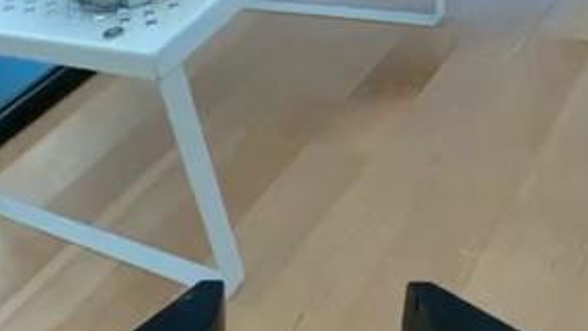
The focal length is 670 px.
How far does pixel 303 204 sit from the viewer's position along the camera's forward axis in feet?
1.350

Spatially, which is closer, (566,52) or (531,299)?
(531,299)

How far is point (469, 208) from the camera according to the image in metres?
0.385

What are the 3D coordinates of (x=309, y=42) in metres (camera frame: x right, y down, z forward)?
(0.012, -0.104, 0.570)

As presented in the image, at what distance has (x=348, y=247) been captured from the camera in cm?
37.7

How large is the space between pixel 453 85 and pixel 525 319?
0.684 feet

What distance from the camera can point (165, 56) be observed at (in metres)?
0.270

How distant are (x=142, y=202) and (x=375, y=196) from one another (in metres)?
0.153

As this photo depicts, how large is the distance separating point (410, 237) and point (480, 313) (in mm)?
286

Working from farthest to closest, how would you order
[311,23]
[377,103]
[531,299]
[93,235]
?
1. [311,23]
2. [377,103]
3. [93,235]
4. [531,299]

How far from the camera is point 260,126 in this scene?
0.486m

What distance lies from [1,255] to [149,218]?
100mm

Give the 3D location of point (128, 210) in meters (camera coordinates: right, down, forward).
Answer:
(-0.110, 0.030, 0.434)

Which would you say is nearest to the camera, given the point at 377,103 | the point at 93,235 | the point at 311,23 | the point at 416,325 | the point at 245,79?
the point at 416,325

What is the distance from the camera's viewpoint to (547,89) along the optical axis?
461 mm

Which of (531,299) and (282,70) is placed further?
(282,70)

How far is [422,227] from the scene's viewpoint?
14.99 inches

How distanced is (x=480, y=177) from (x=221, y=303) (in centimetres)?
33.2

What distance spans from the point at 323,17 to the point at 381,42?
74 mm

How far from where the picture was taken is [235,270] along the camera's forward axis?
357 millimetres

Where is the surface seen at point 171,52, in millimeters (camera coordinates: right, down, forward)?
(-50, -46, 272)

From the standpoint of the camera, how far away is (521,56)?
0.498m

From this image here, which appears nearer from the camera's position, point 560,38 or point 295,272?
point 295,272
